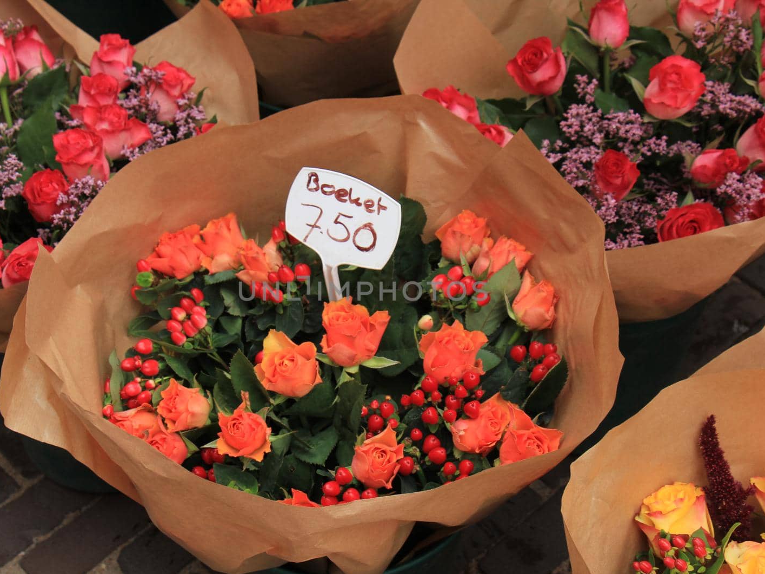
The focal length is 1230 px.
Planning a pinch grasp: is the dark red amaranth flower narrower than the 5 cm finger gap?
Yes
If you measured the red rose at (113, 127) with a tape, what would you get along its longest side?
Around 6.8 cm long.
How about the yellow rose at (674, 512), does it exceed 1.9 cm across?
Yes
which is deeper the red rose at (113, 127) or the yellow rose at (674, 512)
The farther one is the red rose.
